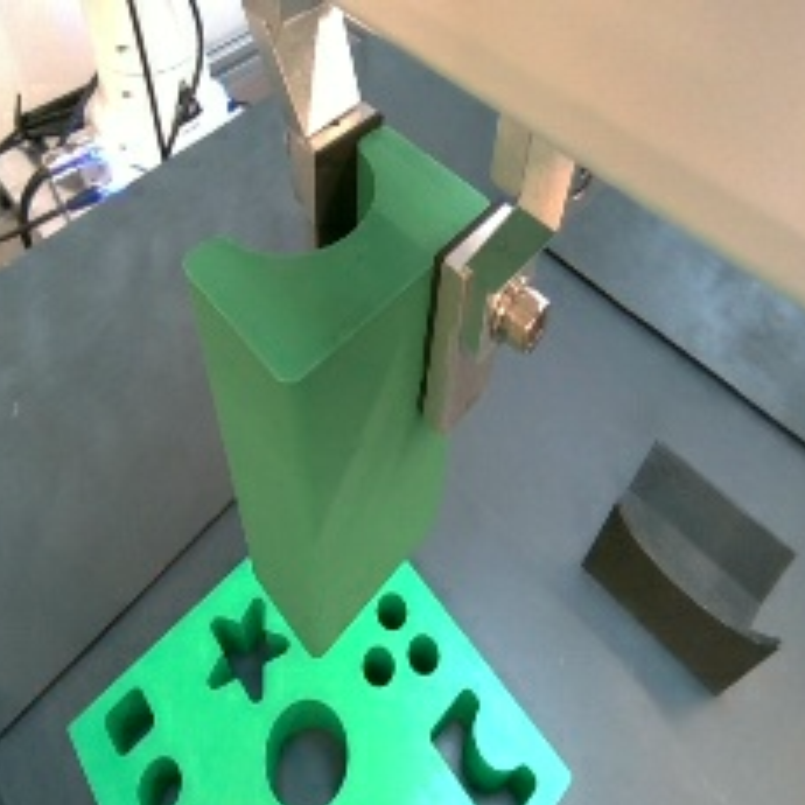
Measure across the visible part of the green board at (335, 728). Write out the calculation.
Actual span ≈ 29.9 cm
Endpoints: (71, 728), (537, 728)
Span in pixels = 537 − 71 = 466 px
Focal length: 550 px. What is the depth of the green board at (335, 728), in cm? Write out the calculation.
Depth = focal length × actual span / span in pixels = 550 × 29.9 / 466 = 35.3 cm
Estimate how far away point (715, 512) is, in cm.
45.0
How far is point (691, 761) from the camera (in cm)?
39.0
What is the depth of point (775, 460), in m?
0.510
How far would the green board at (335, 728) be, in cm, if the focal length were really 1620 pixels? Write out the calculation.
Depth = focal length × actual span / span in pixels = 1620 × 29.9 / 466 = 103.9 cm
